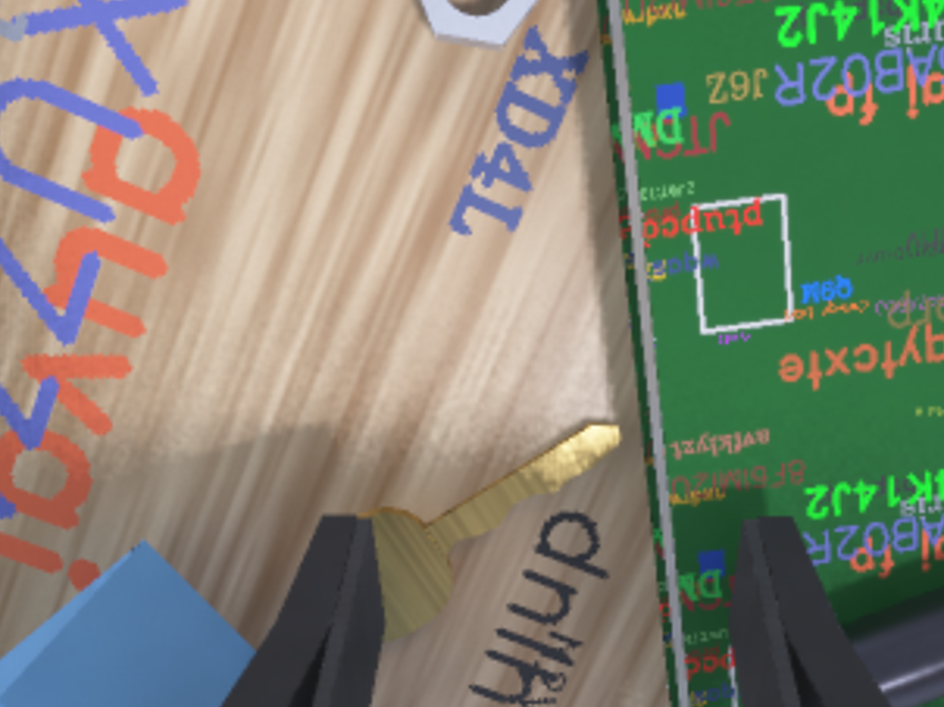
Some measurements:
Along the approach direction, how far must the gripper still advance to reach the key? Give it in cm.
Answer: about 1.7 cm
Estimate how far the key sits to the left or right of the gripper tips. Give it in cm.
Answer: 2.0 cm to the left
